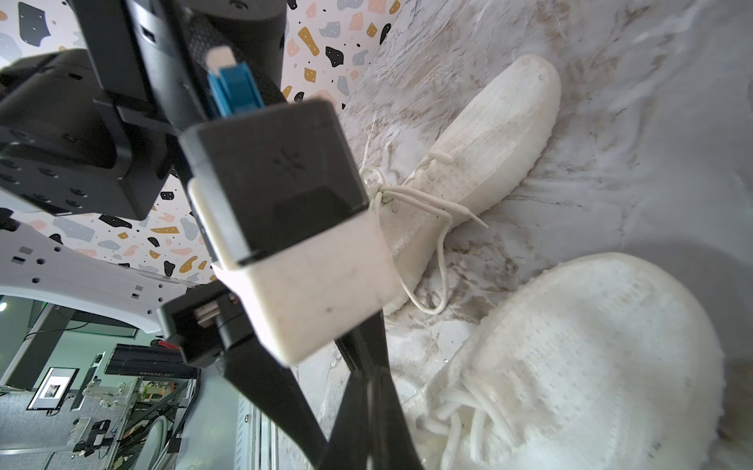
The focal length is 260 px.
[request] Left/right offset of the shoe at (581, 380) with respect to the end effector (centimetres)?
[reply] 9.0 centimetres right.
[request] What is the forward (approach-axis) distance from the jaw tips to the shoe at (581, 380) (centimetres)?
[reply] 1.3 centimetres.
